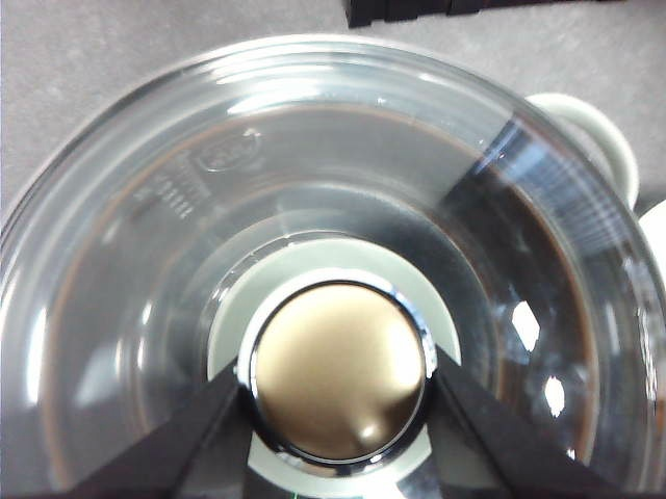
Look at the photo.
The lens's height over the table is 31 centimeters.
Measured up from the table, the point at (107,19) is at 0 centimeters.
